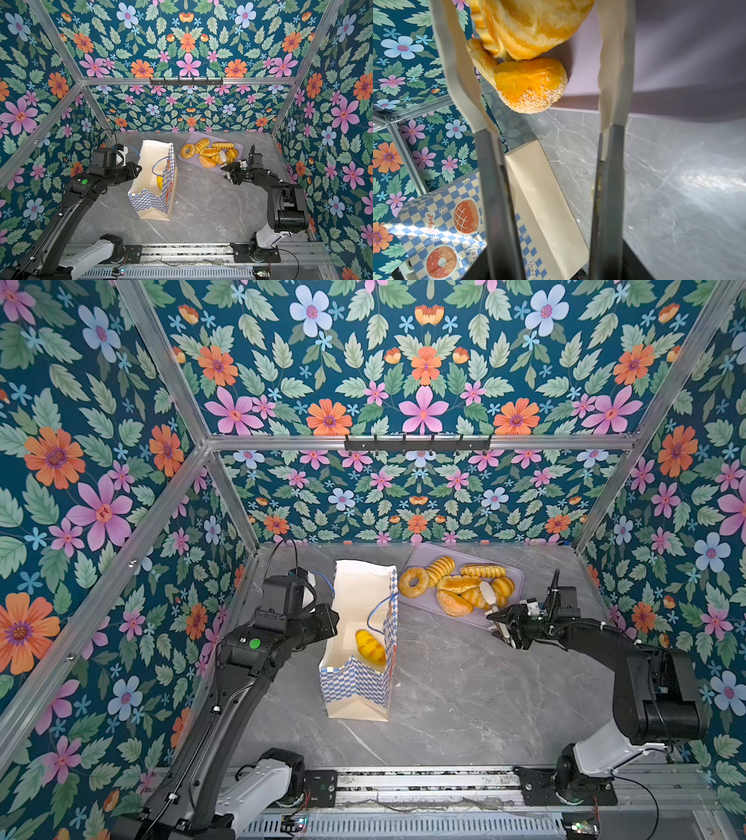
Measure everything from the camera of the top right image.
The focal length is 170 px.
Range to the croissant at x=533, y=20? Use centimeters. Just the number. 9.1
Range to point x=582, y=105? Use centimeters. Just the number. 16.2
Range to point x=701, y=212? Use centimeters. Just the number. 12.0
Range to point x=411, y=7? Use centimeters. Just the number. 35.9
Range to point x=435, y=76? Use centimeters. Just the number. 60.3
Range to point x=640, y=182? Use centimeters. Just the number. 15.7
